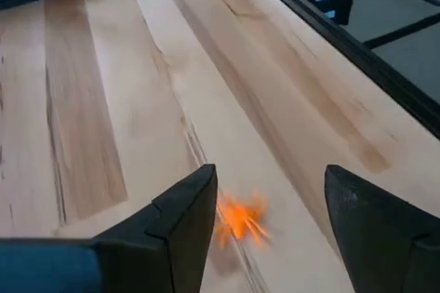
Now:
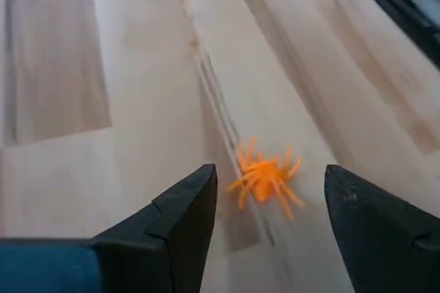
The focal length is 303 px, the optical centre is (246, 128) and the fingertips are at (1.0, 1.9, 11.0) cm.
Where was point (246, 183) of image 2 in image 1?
[227, 225]
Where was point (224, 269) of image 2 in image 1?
[215, 292]
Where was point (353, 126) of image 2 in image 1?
[312, 163]
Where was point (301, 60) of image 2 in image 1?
[267, 113]
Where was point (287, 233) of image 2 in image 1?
[261, 260]
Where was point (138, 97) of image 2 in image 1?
[144, 172]
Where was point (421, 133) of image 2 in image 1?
[371, 156]
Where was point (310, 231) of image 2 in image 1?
[280, 256]
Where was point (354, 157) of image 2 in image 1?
[313, 189]
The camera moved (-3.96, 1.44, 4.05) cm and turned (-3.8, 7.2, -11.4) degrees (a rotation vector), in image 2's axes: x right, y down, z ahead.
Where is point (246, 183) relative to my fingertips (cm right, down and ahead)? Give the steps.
Same point in image 1: (227, 225)
Lens distortion: small
Without the rotation = (227, 225) rotated by (3.8, -7.2, 11.4) degrees = (172, 196)
Disparity in x = 172 − 246 = -74 px
Pixels from centre = 172 − 246 = -74 px
Depth = (focal length × move right − pixels from centre × move ahead) ÷ disparity = (303 × (-3.96) − (-74) × 4.05) ÷ (-74) = (-1199.88 − (-299.7)) ÷ (-74) = -900.18 ÷ (-74) = 12.2 cm
Right of the camera = (x − centre x) × depth ÷ focal length = (246 − 246) × 12.2 ÷ 303 = 0.0 cm
Down from the camera = (y − centre y) × depth ÷ focal length = (183 − 128) × 12.2 ÷ 303 = 2.2 cm
From the fingertips = (right, down, depth) − fingertips = (0.0, 2.2, 12.2) − (1.0, 1.9, 11.0) = (-1.0, 0.3, 1.2) cm
Would the fingertips close on that exact spot? maybe
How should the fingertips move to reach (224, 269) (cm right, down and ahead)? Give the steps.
Same point in image 1: (215, 292)
Lens distortion: small
Without the rotation = (215, 292) rotated by (3.8, -7.2, 11.4) degrees = (148, 258)
Disparity in x = 148 − 224 = -76 px
Pixels from centre = 148 − 246 = -98 px
Depth = (focal length × move right − pixels from centre × move ahead) ÷ disparity = (303 × (-3.96) − (-98) × 4.05) ÷ (-76) = (-1199.88 − (-396.9)) ÷ (-76) = -802.98 ÷ (-76) = 10.6 cm
Right of the camera = (x − centre x) × depth ÷ focal length = (224 − 246) × 10.6 ÷ 303 = -0.8 cm
Down from the camera = (y − centre y) × depth ÷ focal length = (269 − 128) × 10.6 ÷ 303 = 4.9 cm
From the fingertips = (right, down, depth) − fingertips = (-0.8, 4.9, 10.6) − (1.0, 1.9, 11.0) = (-1.8, 3.0, -0.4) cm
Would the fingertips close on that exact spot? no
